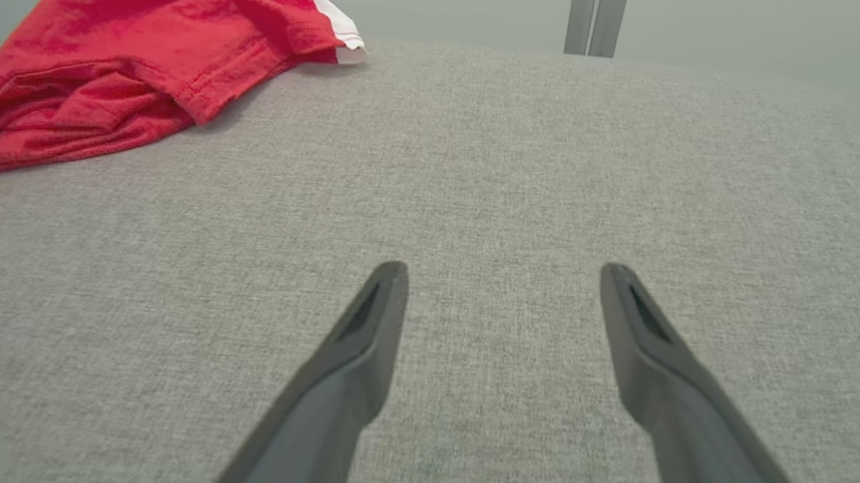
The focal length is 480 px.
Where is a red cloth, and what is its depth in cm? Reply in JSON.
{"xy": [149, 41], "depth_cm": 24.7}
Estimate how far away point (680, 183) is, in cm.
24.4
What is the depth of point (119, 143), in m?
0.24
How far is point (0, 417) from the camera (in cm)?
14.5
